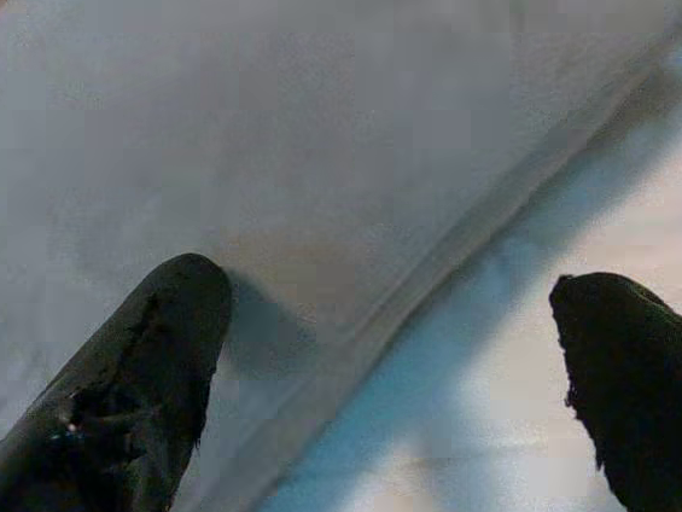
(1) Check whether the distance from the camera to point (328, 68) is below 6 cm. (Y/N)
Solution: N
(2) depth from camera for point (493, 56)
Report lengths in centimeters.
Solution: 11.4 cm
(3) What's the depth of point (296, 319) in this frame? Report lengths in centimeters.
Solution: 10.9 cm
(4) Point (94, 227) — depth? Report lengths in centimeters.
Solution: 11.6 cm
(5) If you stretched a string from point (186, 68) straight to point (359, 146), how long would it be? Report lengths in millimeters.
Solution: 45 mm
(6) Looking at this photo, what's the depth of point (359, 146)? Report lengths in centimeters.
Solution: 10.8 cm
